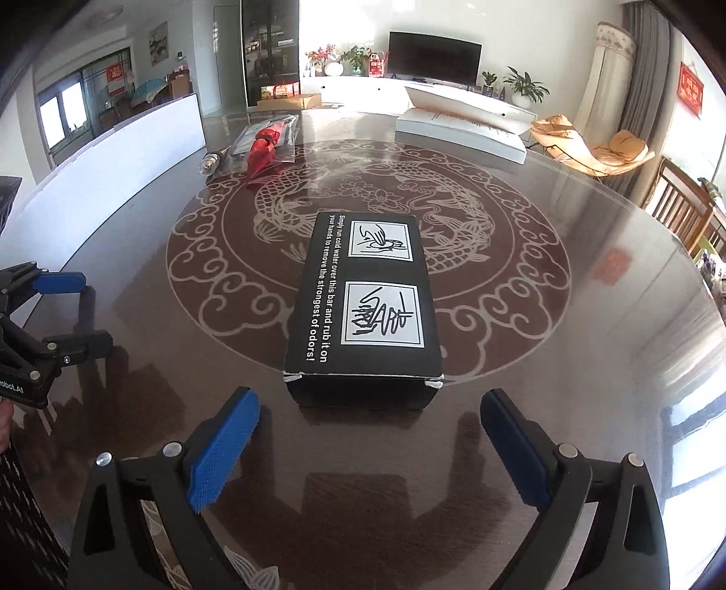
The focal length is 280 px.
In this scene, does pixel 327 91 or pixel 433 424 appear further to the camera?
pixel 327 91

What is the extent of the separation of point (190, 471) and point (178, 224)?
0.770 ft

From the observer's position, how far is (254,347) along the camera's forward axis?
0.447 ft

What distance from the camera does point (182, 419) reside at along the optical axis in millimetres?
108

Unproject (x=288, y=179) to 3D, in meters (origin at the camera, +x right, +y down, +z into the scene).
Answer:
(-0.080, -0.134, 0.252)

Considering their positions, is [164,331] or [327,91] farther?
[327,91]

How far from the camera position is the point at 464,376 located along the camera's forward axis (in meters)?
0.131

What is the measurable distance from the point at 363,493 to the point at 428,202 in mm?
224

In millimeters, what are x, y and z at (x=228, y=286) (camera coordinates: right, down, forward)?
(-88, -16, 161)

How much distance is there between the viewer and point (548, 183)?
0.998 ft

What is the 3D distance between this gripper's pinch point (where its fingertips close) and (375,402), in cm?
1.7

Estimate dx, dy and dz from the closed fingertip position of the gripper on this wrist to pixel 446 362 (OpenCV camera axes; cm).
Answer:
(3.9, -1.1, 0.7)

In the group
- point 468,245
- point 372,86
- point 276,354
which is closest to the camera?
point 276,354

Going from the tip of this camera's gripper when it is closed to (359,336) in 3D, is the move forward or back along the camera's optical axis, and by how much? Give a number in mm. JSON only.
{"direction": "back", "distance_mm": 27}

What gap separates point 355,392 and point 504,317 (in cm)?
10.5

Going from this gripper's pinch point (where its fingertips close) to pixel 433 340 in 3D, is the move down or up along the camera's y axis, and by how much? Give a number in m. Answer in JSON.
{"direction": "up", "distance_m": 0.025}

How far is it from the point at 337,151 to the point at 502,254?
0.234m

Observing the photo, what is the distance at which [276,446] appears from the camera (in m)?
0.107

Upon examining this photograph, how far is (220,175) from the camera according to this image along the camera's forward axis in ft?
0.871

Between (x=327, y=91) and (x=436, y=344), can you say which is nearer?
(x=436, y=344)

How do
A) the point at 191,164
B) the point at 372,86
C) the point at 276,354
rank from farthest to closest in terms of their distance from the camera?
the point at 372,86
the point at 191,164
the point at 276,354

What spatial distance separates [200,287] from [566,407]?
0.234m

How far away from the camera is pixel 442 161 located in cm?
29.9

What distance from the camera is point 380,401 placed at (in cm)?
11.1

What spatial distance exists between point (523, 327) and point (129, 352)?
24.6cm

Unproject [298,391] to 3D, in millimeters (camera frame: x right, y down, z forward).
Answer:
(-27, 31, 103)

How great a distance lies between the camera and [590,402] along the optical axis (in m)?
0.119
